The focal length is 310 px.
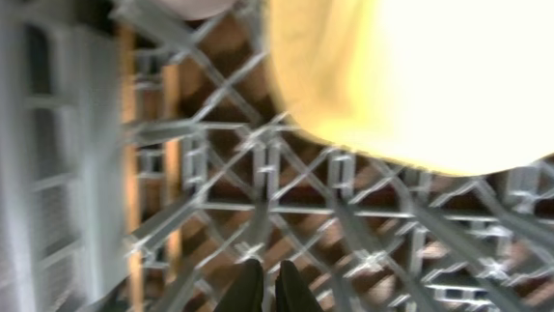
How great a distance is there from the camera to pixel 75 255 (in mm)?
171

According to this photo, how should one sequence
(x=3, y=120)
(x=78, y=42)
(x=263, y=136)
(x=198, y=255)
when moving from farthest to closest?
(x=198, y=255) > (x=263, y=136) > (x=78, y=42) > (x=3, y=120)

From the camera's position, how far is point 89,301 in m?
0.181

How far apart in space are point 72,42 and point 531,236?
28.9 cm

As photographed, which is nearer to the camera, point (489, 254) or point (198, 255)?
point (489, 254)

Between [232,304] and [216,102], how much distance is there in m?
0.162

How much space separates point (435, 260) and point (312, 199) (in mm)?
96

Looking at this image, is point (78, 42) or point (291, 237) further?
point (291, 237)

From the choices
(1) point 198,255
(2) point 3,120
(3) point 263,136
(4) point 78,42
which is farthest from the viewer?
(1) point 198,255

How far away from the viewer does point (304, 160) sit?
20.9 cm

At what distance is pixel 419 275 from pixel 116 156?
0.720 ft

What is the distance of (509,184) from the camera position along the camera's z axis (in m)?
0.206

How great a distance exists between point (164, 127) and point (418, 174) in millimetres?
160

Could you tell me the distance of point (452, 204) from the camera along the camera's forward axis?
0.692 ft

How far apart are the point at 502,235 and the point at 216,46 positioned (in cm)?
22.7

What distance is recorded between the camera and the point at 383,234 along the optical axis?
21.7 centimetres

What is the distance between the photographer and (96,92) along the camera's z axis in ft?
0.574

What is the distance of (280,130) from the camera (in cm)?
20.6

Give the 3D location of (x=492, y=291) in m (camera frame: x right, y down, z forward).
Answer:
(0.144, 0.090, 0.211)

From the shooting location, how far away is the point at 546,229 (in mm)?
192

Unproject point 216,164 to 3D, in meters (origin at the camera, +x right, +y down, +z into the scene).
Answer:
(-0.041, 0.006, 0.213)

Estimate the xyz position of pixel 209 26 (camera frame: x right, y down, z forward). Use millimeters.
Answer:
(-44, -85, 204)
